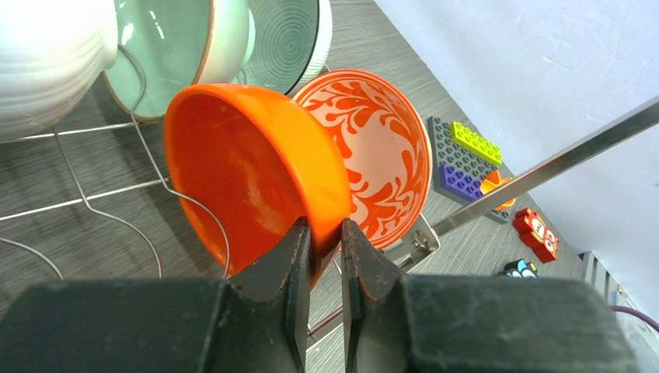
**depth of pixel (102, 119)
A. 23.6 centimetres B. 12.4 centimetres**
A

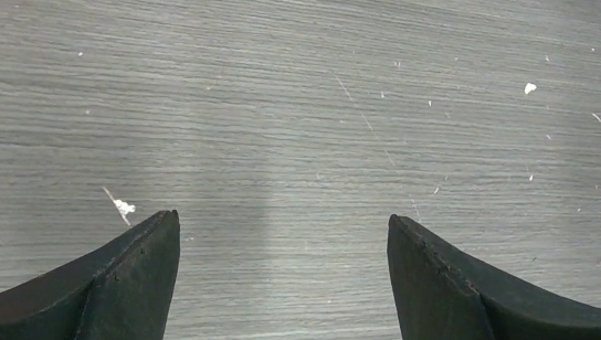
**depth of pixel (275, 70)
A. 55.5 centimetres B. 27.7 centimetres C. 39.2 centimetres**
B

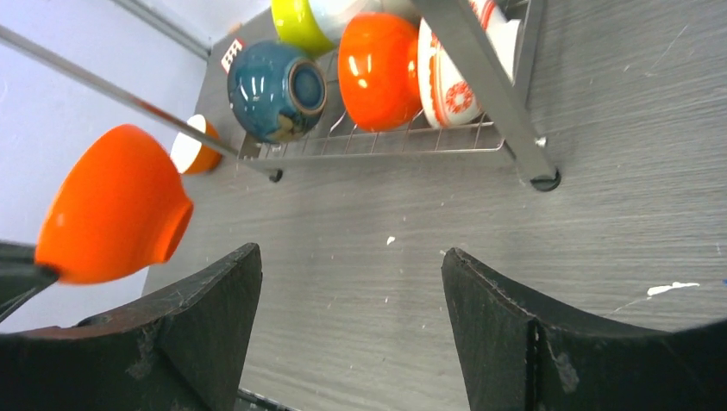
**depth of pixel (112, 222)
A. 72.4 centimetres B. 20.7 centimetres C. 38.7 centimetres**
B

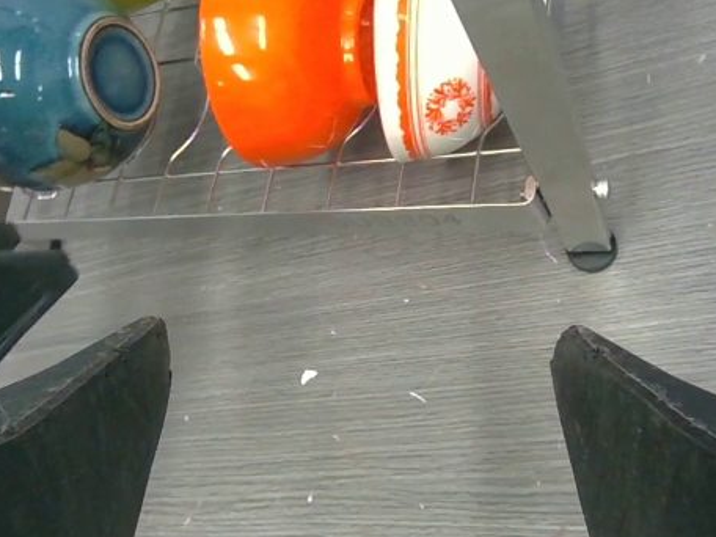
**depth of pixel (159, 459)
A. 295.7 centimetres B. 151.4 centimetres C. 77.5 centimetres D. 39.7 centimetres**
D

